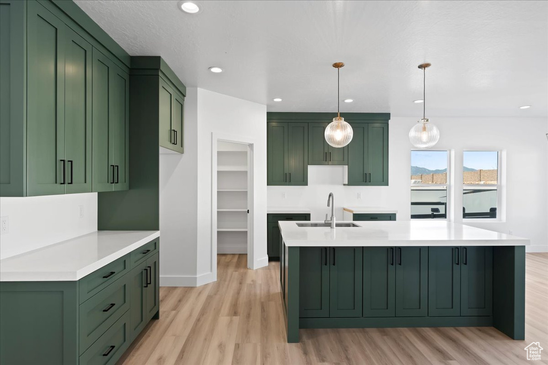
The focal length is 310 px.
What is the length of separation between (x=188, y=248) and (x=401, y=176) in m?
4.21

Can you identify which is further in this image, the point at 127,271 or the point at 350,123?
the point at 350,123

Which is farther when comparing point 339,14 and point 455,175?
point 455,175

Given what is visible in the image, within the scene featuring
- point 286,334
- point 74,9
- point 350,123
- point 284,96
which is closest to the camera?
point 74,9

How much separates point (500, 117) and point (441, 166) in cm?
145

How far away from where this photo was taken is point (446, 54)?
2949 millimetres

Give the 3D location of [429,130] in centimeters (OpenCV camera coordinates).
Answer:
(161, -54, 318)

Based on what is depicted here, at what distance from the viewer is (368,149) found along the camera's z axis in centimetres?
564

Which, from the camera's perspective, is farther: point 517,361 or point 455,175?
point 455,175

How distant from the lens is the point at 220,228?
5.80 metres

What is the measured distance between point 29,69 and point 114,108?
3.30ft

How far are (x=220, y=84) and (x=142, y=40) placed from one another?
4.36 ft

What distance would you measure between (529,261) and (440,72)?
4.09 m

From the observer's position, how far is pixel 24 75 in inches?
65.9

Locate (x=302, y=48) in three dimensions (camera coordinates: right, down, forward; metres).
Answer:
(0.26, -1.24, 2.85)

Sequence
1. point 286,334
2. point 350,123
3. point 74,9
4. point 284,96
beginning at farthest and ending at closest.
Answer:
point 350,123 > point 284,96 > point 286,334 > point 74,9

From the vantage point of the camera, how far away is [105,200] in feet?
9.82

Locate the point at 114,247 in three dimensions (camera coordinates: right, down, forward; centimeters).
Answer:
(-118, 48, 229)

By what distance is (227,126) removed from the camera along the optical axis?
4430 mm

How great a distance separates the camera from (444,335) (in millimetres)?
2775

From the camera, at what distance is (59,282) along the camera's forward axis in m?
1.69

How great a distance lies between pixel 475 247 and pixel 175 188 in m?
3.41

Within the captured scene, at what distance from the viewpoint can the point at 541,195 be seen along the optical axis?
6078 millimetres
